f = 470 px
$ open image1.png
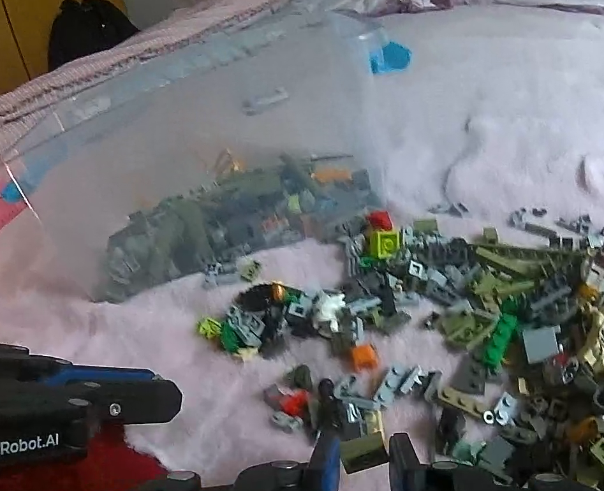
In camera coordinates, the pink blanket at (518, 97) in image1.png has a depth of 0.536 m.
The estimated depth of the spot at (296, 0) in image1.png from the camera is 1.671 m.
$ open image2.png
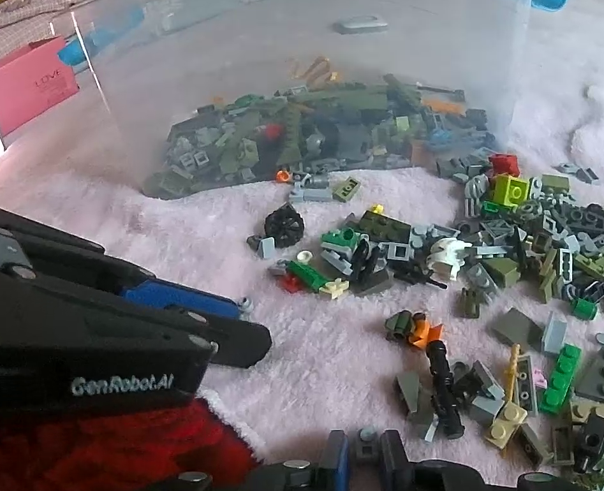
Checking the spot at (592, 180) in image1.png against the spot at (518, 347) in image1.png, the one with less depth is the spot at (518, 347) in image1.png.
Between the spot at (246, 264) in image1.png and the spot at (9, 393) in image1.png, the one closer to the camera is the spot at (9, 393) in image1.png.
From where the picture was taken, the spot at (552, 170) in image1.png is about 0.362 m away.
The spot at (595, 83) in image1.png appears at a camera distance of 0.567 m.
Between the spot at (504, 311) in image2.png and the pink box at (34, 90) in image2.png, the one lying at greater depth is the pink box at (34, 90) in image2.png.
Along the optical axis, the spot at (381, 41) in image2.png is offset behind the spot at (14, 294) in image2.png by 0.145 m.
